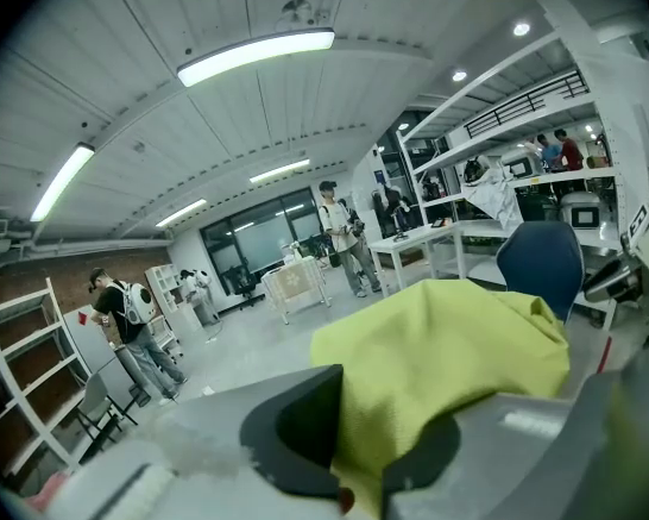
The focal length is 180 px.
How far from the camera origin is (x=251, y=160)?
2805 millimetres

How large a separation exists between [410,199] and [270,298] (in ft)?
17.217

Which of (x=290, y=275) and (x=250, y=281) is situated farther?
(x=250, y=281)

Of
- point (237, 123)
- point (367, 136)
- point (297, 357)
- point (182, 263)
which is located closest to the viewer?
point (297, 357)

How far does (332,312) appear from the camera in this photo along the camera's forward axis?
2.398 meters

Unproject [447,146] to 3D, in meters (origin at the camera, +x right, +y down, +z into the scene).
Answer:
(4.614, -4.482, 5.430)

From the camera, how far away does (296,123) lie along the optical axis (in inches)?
93.66

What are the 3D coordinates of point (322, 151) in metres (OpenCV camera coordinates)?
(-0.065, -2.364, 3.623)

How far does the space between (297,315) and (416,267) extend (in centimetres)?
218.6

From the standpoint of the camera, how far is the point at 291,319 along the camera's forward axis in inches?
104.24

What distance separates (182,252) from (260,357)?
414.1 centimetres

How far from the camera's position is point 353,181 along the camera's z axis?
4.824m

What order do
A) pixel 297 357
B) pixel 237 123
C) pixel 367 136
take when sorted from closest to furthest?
pixel 297 357, pixel 237 123, pixel 367 136

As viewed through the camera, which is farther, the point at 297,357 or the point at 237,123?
the point at 237,123

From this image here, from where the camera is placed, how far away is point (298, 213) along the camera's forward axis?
4.720 metres

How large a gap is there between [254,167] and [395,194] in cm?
361.5

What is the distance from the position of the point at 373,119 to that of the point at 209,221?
14.526ft

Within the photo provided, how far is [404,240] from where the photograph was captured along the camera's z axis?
4.775 feet

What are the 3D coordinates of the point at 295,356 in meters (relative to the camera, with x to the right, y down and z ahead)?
(-0.312, 0.985, 1.679)

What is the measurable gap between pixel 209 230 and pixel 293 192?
2418 mm

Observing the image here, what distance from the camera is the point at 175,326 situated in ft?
11.018

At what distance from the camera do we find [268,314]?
10.726 ft

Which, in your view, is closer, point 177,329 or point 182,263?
point 177,329
